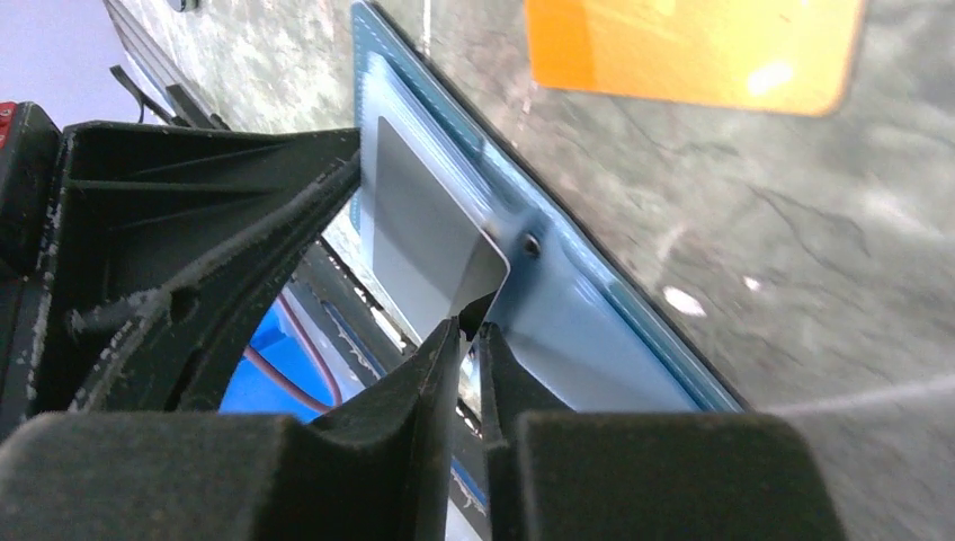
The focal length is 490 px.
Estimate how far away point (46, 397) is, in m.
0.091
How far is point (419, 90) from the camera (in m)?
0.127
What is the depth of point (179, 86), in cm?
39.9
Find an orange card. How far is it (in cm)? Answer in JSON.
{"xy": [688, 51], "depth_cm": 7.2}
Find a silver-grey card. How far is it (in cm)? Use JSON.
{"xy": [418, 225], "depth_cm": 15.0}
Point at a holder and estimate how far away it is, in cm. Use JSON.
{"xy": [587, 327], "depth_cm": 11.6}
